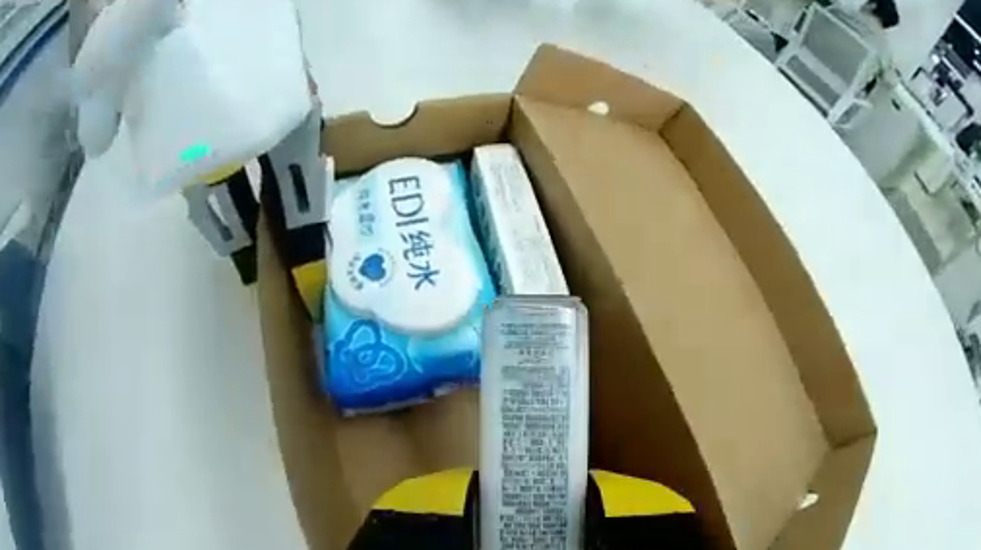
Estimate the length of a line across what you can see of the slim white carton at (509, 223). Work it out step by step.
Physical size ≈ 3.6 cm
Opposite edges: (478, 234), (541, 213)
Size in the image = √((541 - 478)² + (234 - 213)²) = 66 px
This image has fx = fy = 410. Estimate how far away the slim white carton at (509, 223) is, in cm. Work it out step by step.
Distance from the camera = focal length × physical size / size in the image = 410 × 3.6 / 66 = 22.4 cm
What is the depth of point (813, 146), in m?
0.499
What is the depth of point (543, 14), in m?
0.507
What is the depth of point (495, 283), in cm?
21.1
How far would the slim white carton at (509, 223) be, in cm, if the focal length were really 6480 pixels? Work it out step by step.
Distance from the camera = focal length × physical size / size in the image = 6480 × 3.6 / 66 = 353.5 cm
